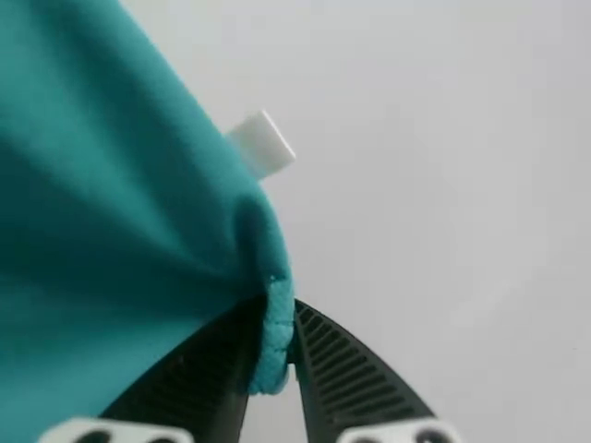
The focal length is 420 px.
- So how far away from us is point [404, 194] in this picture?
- 12 inches
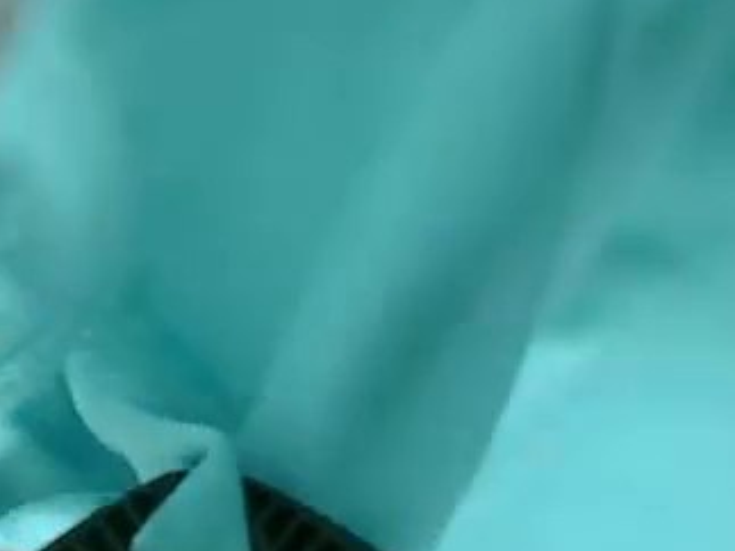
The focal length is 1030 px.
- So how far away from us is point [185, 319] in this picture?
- 8 inches
